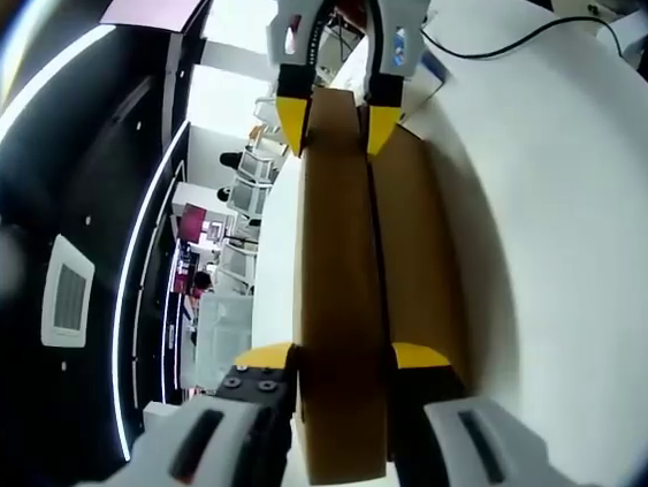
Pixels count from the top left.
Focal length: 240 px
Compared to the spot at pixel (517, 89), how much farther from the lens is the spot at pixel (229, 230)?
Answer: Around 348.9 cm, I think.
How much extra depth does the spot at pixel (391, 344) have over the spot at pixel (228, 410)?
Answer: By about 4.8 cm.
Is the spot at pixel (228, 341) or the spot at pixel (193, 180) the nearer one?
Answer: The spot at pixel (228, 341), it seems.
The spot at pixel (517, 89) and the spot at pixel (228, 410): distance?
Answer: roughly 29.2 cm
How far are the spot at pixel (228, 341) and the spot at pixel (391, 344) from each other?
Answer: Looks like 103.8 cm.
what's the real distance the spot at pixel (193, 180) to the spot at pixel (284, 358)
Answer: Around 685.9 cm, point to point.
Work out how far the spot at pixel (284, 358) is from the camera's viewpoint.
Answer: Roughly 9.7 cm from the viewpoint.
